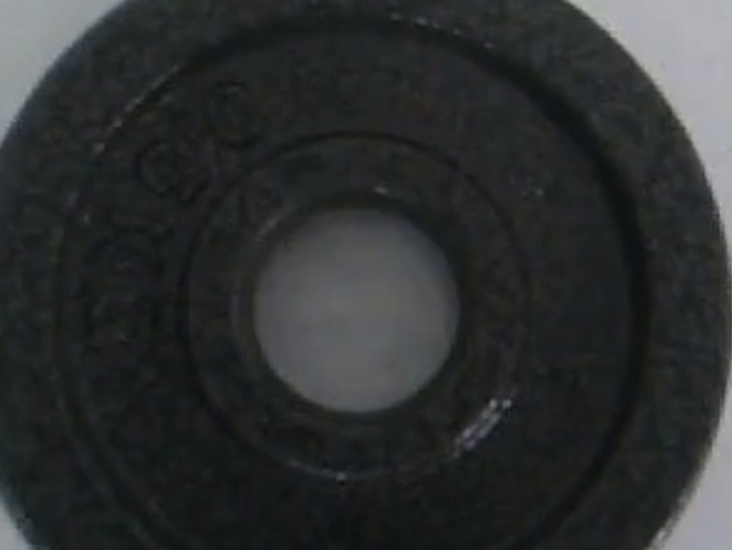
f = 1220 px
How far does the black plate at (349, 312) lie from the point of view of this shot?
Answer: About 0.15 metres.
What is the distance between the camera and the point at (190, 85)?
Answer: About 0.15 metres.
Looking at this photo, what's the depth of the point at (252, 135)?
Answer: About 0.15 metres.
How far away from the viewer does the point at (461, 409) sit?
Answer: About 0.14 metres.
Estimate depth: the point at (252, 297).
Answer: About 0.15 metres.
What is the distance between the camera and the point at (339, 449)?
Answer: About 0.14 metres.
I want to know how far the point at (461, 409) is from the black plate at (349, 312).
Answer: About 0.02 metres.
